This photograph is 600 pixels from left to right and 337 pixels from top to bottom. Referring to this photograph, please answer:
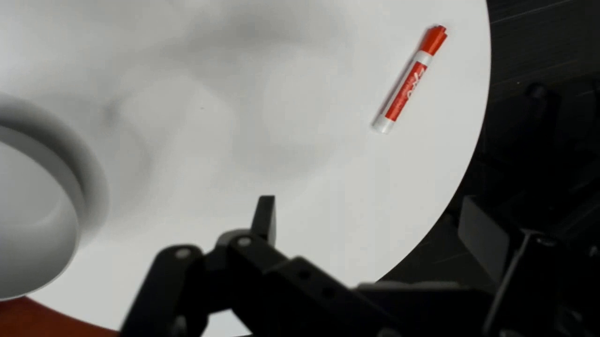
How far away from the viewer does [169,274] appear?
9.8cm

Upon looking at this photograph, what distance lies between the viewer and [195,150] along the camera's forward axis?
363mm

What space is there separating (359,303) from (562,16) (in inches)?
56.49

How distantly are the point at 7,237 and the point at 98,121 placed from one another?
0.154m

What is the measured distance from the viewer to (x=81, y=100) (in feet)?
1.054

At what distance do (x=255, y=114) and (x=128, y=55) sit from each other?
12.7 cm

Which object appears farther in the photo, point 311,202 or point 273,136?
point 311,202

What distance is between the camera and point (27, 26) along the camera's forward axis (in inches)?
11.37

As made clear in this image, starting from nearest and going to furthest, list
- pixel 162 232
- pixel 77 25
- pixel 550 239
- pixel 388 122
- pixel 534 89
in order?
pixel 550 239
pixel 77 25
pixel 388 122
pixel 162 232
pixel 534 89

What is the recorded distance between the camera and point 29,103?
314 mm

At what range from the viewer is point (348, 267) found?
0.469m

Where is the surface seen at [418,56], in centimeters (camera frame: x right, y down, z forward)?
(11.8, -11.5, 35.0)

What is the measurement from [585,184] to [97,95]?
4.483 feet

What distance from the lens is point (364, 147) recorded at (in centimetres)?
39.7

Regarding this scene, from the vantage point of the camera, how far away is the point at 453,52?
36.5cm

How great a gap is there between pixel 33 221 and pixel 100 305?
143 millimetres

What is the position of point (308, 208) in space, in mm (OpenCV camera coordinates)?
(7, 46, 418)

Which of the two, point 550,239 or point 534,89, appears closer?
point 550,239

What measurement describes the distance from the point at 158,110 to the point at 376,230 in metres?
0.298

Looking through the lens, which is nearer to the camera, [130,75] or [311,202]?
[130,75]

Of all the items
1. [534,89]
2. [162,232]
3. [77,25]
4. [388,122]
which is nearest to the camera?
[77,25]

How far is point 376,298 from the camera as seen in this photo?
0.089 m

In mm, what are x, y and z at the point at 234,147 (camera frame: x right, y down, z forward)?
(-73, -24, 369)
